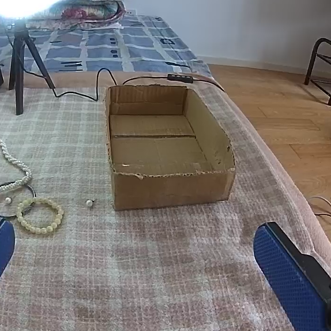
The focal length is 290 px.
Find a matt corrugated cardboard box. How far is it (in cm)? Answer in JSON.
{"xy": [167, 185], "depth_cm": 35.0}
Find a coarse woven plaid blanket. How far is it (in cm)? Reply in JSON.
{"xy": [129, 279], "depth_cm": 29.1}
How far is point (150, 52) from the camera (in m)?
1.05
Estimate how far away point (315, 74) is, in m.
1.96
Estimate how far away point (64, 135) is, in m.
0.51
